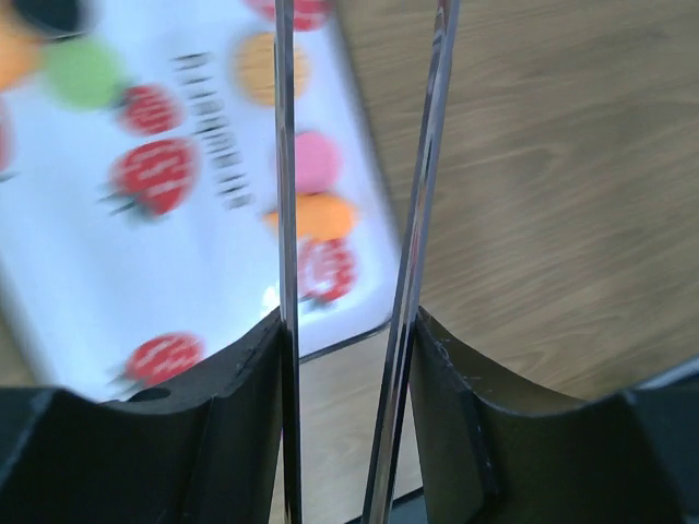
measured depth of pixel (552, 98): 36 centimeters
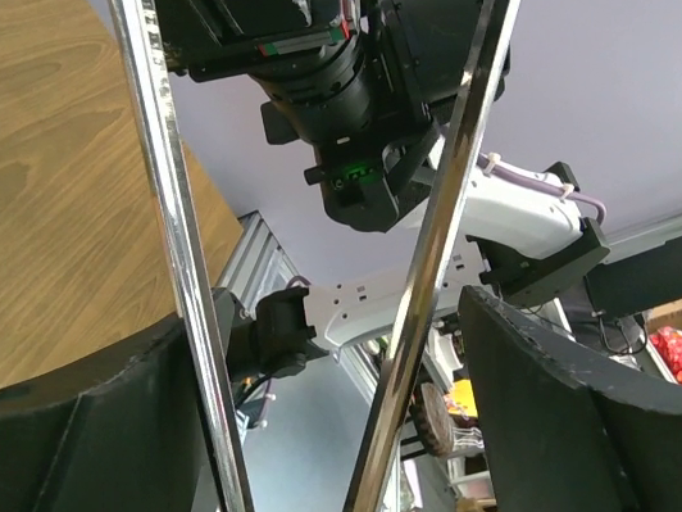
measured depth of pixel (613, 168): 79 centimeters
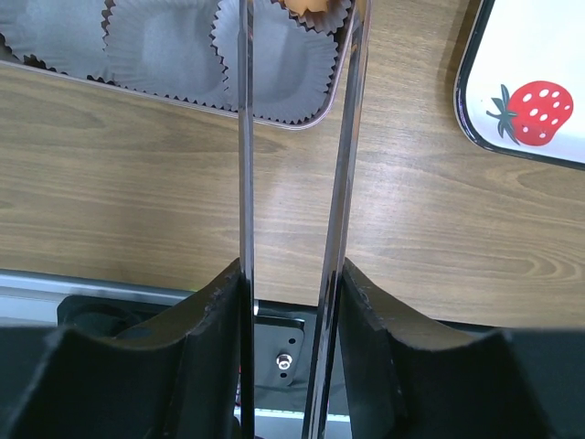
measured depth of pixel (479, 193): 28 centimeters
